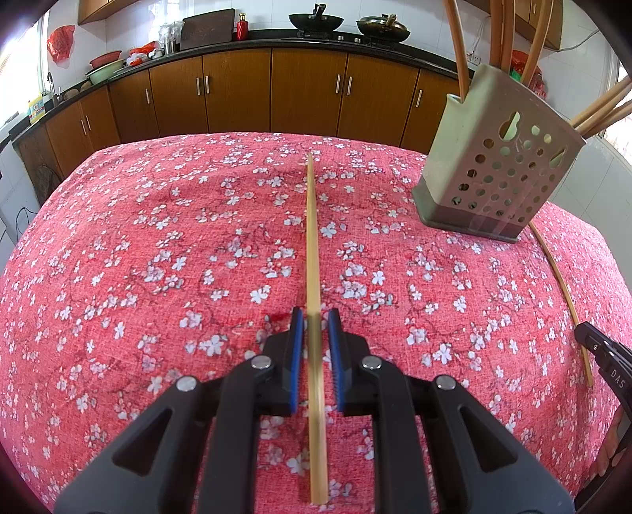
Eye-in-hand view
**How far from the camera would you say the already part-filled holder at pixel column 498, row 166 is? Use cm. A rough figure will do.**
14 centimeters

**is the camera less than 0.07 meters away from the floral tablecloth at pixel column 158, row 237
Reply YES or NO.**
NO

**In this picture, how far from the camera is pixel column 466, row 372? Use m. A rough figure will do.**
0.11 meters

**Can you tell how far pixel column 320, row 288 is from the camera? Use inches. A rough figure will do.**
6 inches

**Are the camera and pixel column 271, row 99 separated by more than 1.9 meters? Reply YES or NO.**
NO

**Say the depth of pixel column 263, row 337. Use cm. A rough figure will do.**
12 centimeters

